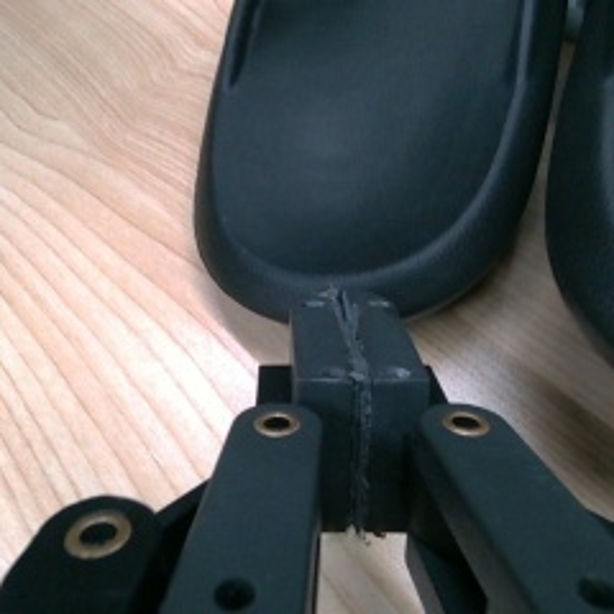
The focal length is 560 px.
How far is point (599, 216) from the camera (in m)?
0.10
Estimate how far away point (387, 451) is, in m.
0.08
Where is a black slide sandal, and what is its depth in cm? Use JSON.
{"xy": [367, 141], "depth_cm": 14.2}
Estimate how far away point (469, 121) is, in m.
0.14
